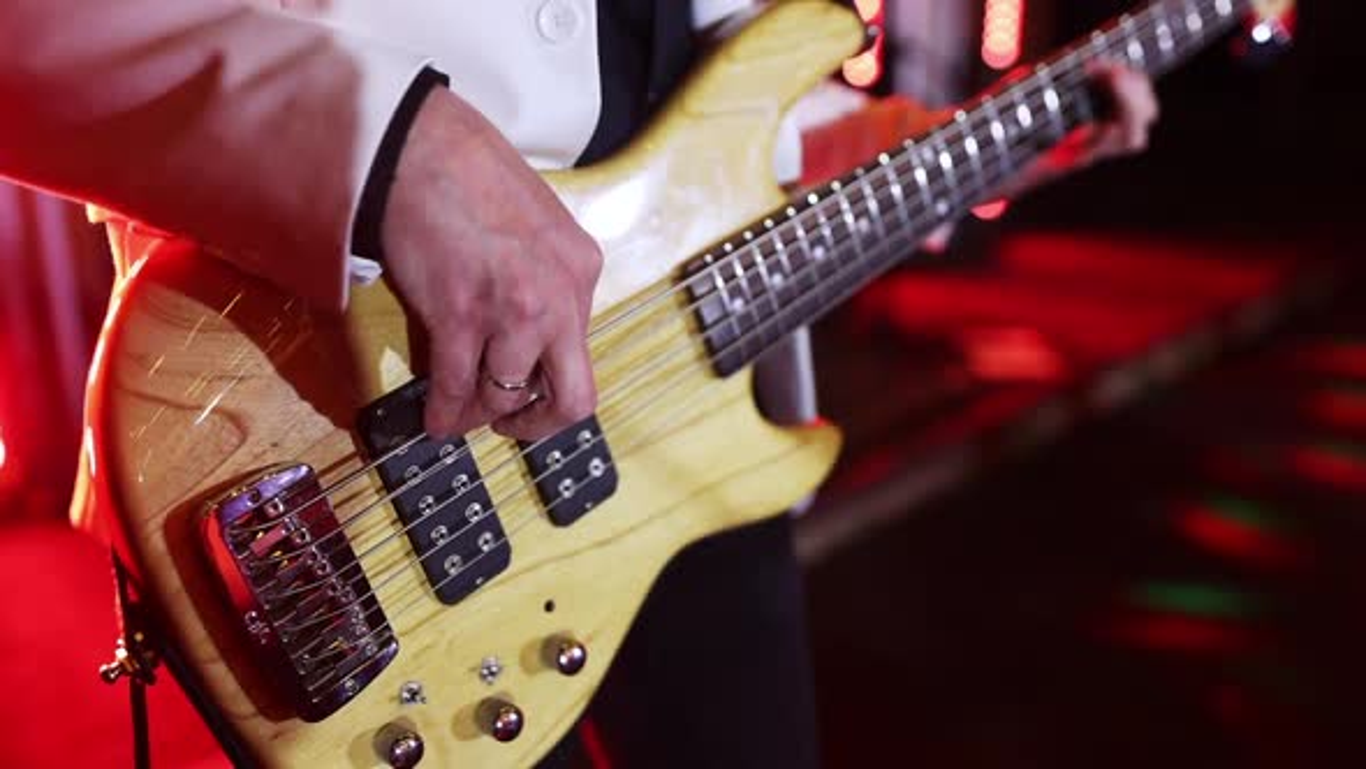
(1) Quick check: width of the black pickup at column 436, row 496?
a: 0.039 m b: 0.025 m
Solution: a: 0.039 m
(2) I need the length of the black pickup at column 436, row 496.
a: 0.175 m b: 0.046 m c: 0.090 m
Solution: c: 0.090 m
(3) How far away does the black pickup at column 436, row 496 sit from the point where this was shot?
a: 0.494 m b: 0.764 m
Solution: b: 0.764 m
